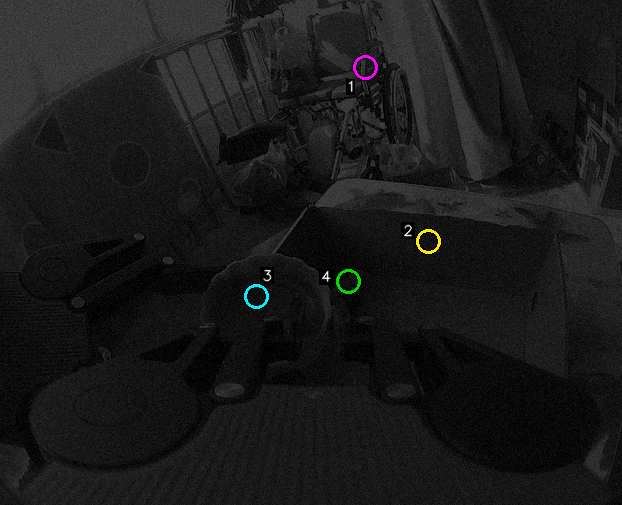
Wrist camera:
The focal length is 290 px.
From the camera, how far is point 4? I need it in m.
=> It's about 0.421 m away.
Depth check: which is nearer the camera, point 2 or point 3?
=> Point 3.
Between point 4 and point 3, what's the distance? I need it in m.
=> I get 0.275 m.
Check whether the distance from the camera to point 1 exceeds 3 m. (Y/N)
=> N
